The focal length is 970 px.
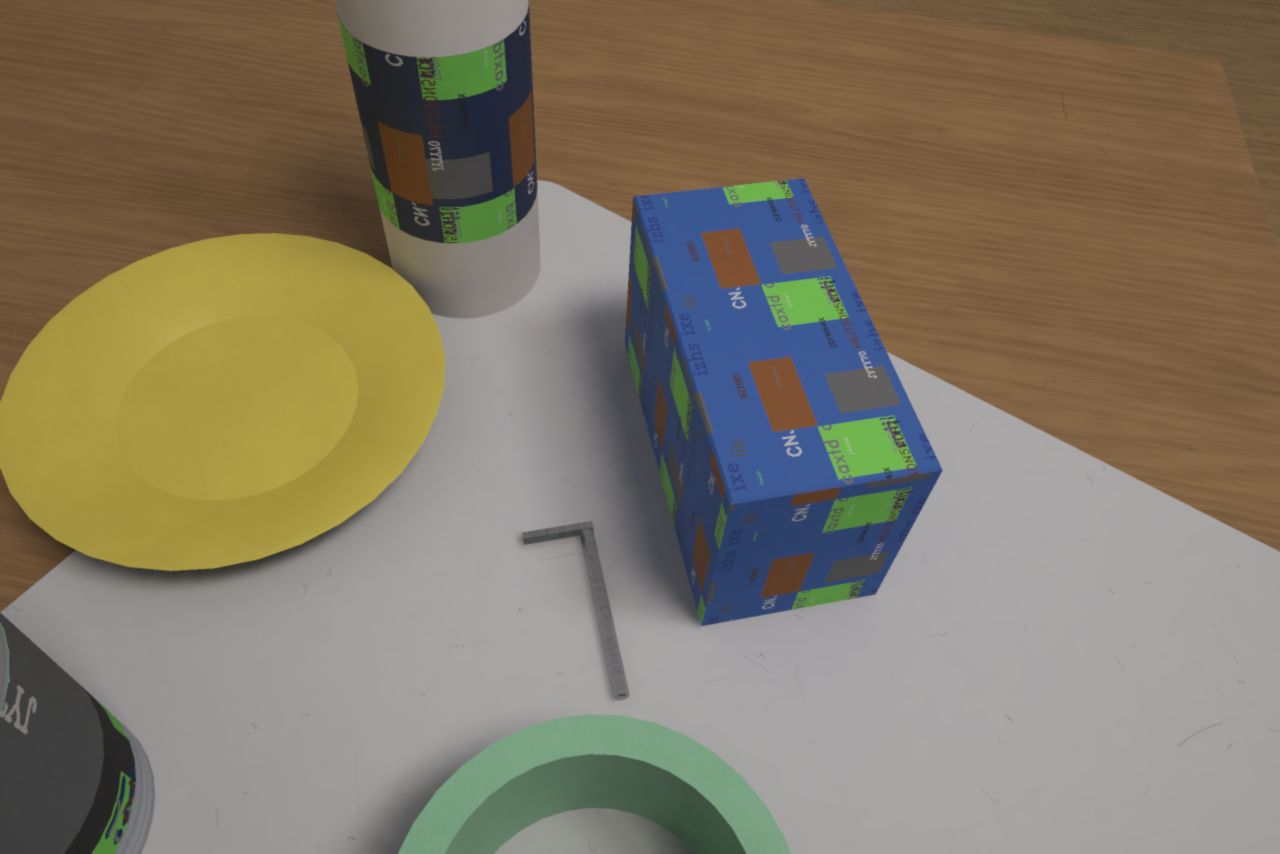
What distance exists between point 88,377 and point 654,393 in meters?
0.201

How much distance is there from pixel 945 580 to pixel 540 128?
10.94 inches

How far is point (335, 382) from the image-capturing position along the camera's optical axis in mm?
357

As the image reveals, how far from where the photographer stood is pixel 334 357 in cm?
36.4

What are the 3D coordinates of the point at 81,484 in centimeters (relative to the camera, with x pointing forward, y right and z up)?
(31.8, -18.2, -1.9)

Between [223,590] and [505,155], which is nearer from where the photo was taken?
[223,590]

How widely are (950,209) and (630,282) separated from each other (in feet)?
0.582

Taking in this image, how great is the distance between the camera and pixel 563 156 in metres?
0.448

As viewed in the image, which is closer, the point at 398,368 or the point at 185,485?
the point at 185,485

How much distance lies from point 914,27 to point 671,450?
0.336 metres

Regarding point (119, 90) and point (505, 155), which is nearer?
point (505, 155)

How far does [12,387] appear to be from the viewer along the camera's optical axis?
33.3 centimetres

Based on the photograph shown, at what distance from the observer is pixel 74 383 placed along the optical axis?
1.123ft

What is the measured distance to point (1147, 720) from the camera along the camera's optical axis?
300 mm

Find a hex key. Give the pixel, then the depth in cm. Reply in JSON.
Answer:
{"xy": [597, 595], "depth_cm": 31.1}

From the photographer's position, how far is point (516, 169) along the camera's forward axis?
34.1cm

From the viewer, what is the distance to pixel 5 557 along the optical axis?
0.315 meters

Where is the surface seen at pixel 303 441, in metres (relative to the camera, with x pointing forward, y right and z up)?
(0.341, -0.118, -0.005)

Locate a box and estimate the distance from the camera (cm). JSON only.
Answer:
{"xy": [768, 401], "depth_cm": 27.0}
